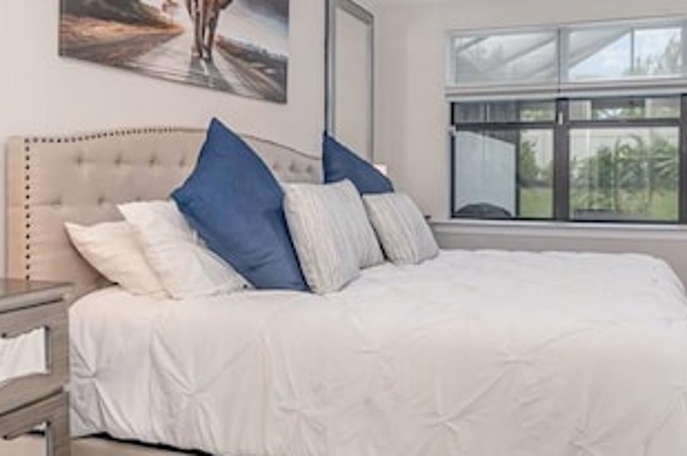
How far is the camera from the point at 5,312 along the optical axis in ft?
5.31

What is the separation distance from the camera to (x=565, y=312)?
1633 millimetres

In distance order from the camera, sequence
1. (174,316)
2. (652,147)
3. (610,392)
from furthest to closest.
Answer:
(652,147), (174,316), (610,392)

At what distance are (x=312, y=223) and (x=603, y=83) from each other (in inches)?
115

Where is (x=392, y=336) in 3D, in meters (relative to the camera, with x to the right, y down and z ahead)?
(0.15, 0.29, 1.66)

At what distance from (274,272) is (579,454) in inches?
46.5

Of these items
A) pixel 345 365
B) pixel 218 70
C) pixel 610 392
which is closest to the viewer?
pixel 610 392

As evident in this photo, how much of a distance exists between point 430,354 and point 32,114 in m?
1.66

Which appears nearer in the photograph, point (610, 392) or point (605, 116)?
point (610, 392)

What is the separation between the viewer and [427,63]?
15.6ft

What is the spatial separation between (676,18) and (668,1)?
143 mm

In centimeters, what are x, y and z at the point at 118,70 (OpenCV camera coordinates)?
(-86, -65, 263)

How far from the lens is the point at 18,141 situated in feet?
7.36

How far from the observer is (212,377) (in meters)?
1.88

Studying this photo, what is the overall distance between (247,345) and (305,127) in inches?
85.7

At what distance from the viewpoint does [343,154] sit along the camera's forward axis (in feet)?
10.9

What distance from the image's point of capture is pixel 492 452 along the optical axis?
4.86ft

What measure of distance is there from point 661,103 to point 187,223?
3.39 m

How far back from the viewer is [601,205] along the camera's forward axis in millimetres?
4276

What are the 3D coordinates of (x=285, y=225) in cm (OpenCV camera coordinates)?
(-19, -2, 232)

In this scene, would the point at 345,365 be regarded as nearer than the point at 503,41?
Yes

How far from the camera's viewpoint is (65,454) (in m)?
1.80

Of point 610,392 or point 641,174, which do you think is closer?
point 610,392
